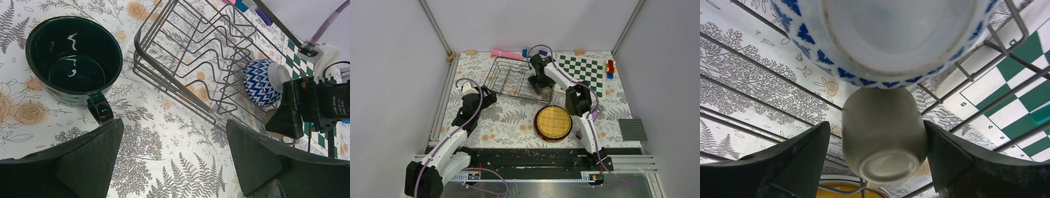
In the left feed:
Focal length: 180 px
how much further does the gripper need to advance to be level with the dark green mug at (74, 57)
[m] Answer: 0.126 metres.
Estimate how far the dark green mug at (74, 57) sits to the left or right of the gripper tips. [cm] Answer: 14.2 centimetres left.
